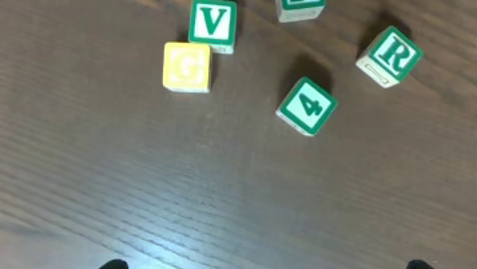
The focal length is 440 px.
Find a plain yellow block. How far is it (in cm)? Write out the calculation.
Position in the image: (186, 78)
Endpoints: (187, 43), (187, 91)
Size in pixels = 91 - 43 = 48 px
True size: about 3.2 cm
Depth = focal length * true size / size in pixels = 440 * 3.2 / 48 = 29.3 cm
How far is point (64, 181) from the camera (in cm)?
31.5
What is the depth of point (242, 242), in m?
0.322
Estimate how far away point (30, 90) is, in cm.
31.5
